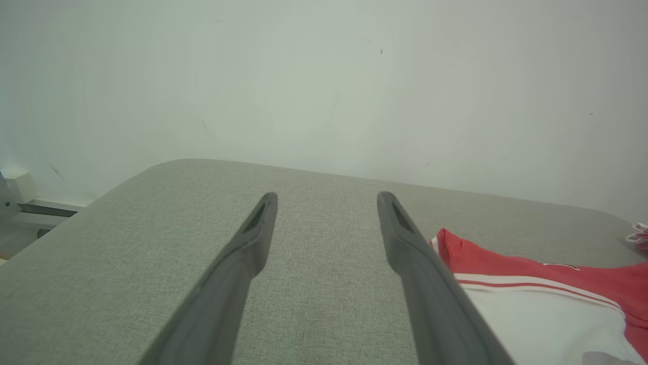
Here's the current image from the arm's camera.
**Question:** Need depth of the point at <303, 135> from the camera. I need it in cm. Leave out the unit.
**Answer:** 62.9

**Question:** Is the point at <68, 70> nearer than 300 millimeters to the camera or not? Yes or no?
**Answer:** No

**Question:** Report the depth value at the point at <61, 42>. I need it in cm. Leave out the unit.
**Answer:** 52.5

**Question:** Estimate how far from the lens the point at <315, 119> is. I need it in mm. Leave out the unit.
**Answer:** 610

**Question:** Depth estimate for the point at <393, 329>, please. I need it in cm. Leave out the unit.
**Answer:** 21.8

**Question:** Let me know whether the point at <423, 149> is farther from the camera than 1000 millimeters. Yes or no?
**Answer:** No

